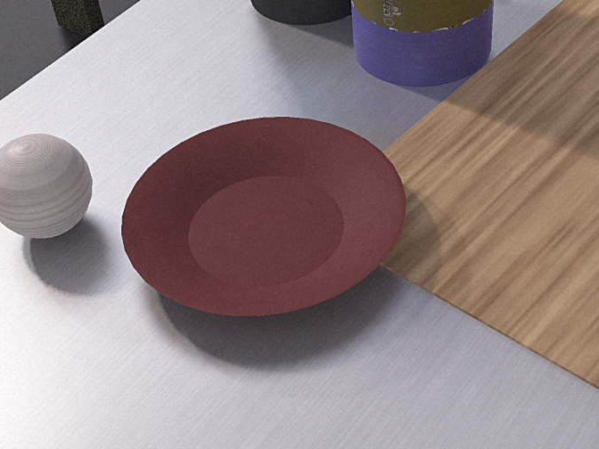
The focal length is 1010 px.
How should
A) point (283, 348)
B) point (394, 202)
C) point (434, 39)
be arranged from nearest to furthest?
1. point (283, 348)
2. point (394, 202)
3. point (434, 39)

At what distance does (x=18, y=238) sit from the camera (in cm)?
55.8

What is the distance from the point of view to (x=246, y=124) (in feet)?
1.895

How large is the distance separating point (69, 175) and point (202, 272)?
0.087 m

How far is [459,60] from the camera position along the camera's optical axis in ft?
2.014

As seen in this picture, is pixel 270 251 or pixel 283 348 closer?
pixel 283 348

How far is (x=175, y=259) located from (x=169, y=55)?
0.201 meters

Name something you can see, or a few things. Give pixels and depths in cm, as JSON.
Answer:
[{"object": "ball", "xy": [38, 185], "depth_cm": 51.7}, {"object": "plate", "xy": [263, 216], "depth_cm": 54.5}]

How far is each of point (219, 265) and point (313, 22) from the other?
0.752ft

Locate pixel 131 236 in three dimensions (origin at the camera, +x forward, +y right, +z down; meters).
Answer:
(0.521, -0.087, 0.006)

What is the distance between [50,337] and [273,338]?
0.371 feet

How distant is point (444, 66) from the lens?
2.012ft

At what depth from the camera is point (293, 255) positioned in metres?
0.522

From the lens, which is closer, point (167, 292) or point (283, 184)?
point (167, 292)

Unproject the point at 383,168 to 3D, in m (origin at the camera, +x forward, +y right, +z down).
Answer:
(0.542, 0.045, -0.030)

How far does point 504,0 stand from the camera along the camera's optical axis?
2.238 ft

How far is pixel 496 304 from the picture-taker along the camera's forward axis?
1.617 ft

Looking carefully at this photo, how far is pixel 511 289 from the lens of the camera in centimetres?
49.9
